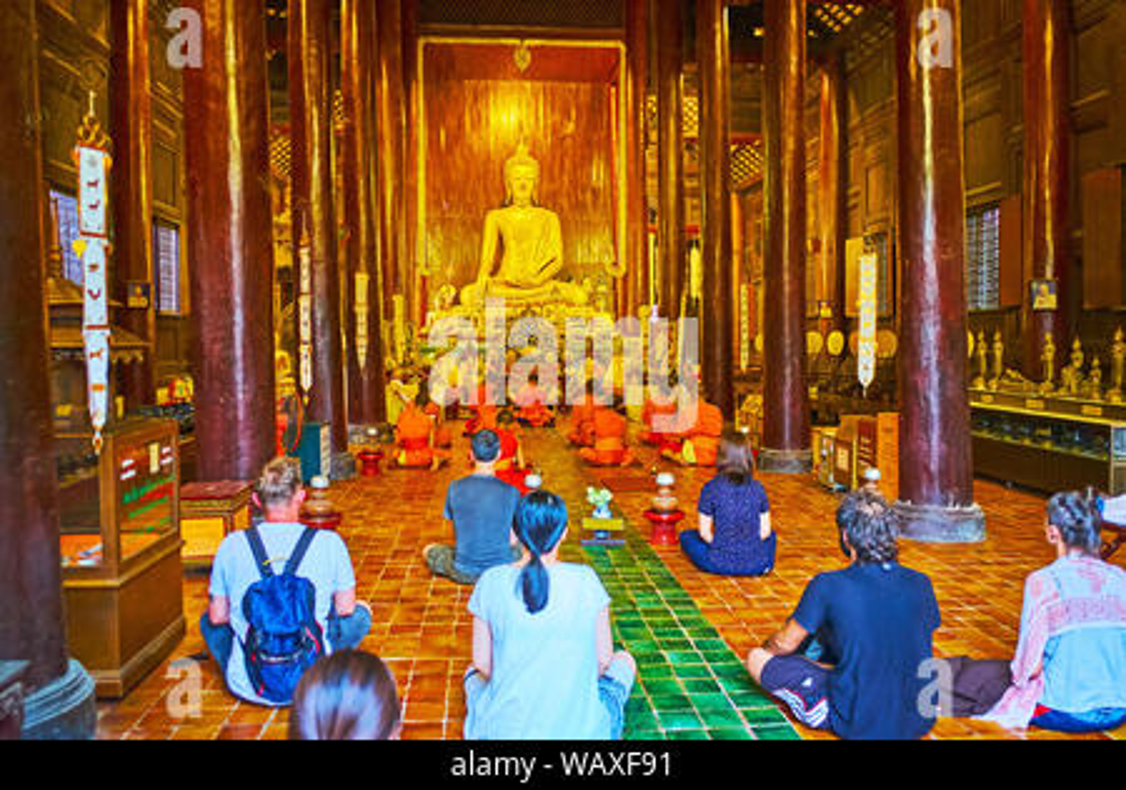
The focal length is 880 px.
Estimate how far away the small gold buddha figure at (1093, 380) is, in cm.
750.8
